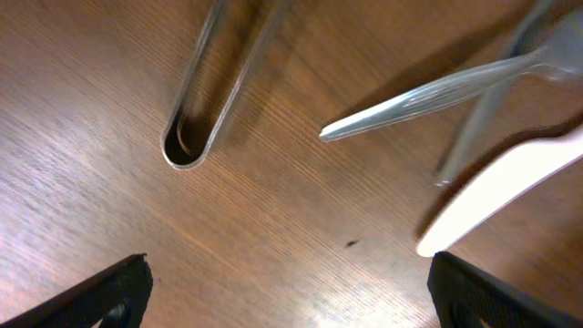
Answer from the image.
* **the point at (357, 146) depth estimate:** 14.7 centimeters.
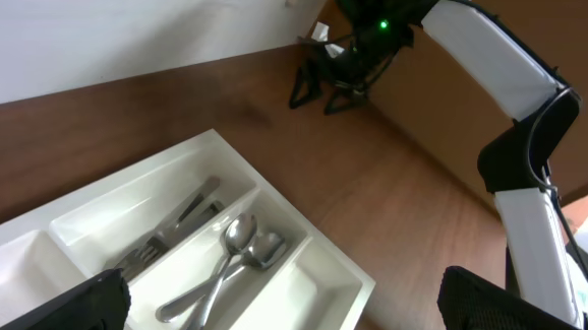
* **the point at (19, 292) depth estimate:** 30.3 centimeters.
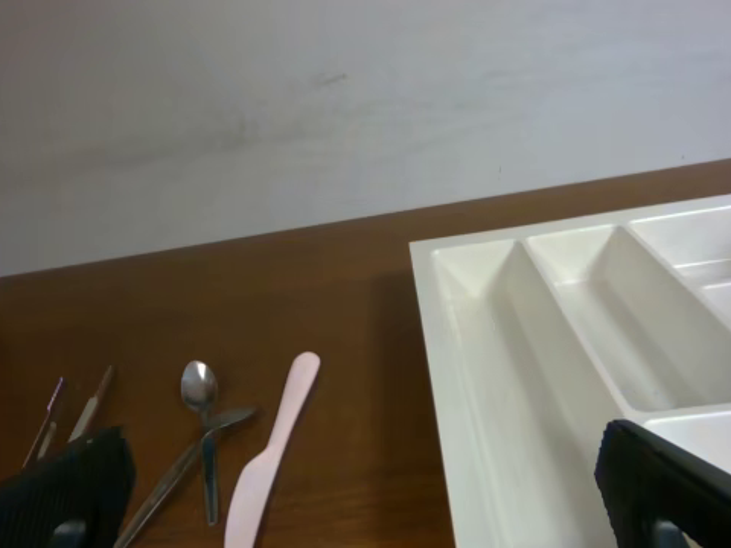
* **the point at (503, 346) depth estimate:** 37.9 centimeters.
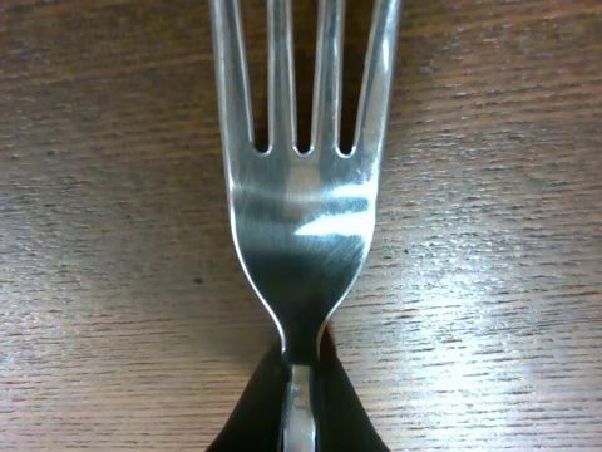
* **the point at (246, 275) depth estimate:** 7.7 centimeters.
